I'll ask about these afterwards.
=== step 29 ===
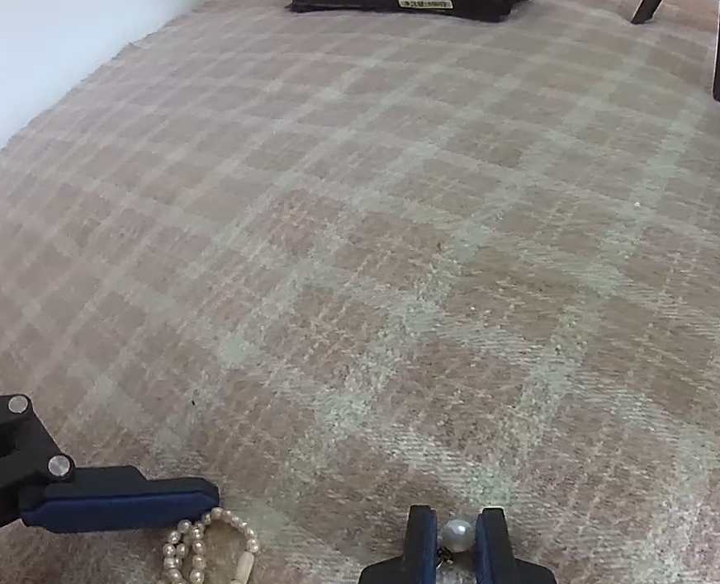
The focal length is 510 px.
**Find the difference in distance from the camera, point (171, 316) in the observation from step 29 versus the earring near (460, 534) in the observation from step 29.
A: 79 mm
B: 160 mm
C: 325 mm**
A

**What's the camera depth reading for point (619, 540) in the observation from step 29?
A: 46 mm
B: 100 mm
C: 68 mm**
B

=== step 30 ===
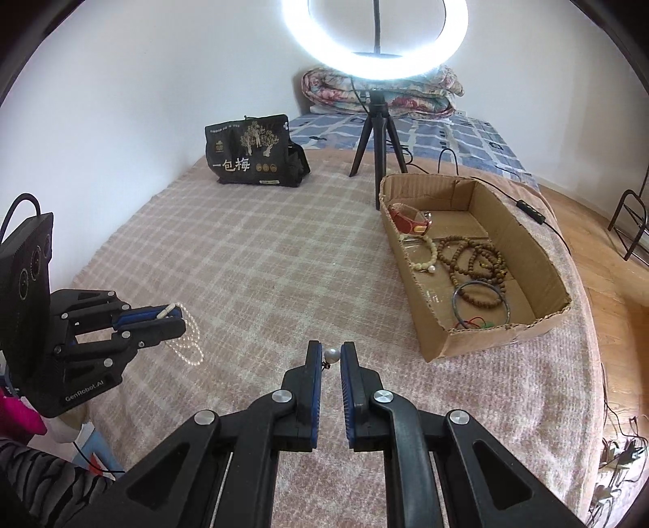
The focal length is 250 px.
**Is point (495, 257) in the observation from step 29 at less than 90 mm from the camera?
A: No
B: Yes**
A

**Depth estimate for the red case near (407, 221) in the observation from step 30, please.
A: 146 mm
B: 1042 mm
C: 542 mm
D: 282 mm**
D

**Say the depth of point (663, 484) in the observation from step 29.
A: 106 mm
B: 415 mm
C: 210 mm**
A

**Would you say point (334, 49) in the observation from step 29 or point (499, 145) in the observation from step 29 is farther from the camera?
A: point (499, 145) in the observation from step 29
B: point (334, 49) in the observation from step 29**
B

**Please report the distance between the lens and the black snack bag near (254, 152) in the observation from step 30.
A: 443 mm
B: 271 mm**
A

